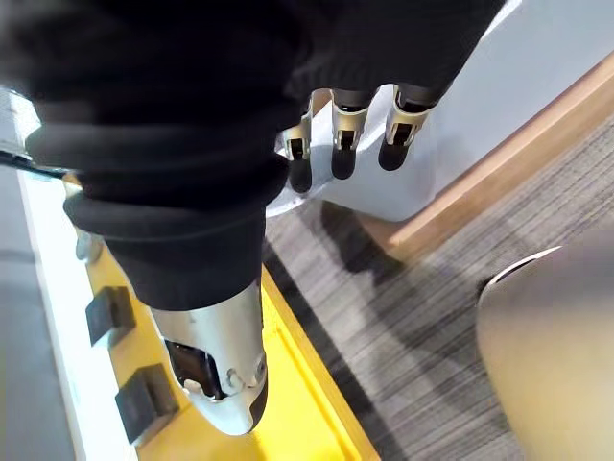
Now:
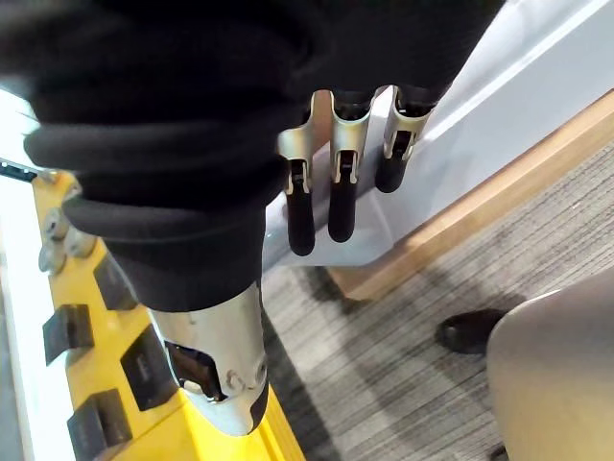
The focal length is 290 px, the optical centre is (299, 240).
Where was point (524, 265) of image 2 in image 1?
[567, 217]
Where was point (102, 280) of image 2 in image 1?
hidden
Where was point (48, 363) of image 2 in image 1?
[92, 344]
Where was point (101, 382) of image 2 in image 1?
[145, 358]
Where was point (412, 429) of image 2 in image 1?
[457, 391]
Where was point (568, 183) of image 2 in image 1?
[607, 130]
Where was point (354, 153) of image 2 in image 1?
moved
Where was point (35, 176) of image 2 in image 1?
[64, 172]
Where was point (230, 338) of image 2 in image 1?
moved
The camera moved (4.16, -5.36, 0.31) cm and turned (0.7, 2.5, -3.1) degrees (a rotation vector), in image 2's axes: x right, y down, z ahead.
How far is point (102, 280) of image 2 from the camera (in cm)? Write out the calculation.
Match in image 1: hidden, so can't triangulate
Depth ≈ 58.9 cm
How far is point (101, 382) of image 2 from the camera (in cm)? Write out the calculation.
Match in image 1: (145, 358)
Lens distortion: small
Without the rotation = (145, 358) rotated by (-0.7, -2.5, 3.1) degrees = (121, 356)
Disparity in y = 356 - 382 = -26 px
Pixels from centre = 356 - 240 = 116 px
Depth = (focal length × move down - pixels from centre × move ahead) / disparity = (290 × (-5.36) - 116 × 0.31) / (-26) = (-1554.4 - 35.96) / (-26) = -1590.36 / (-26) = 61.2 cm
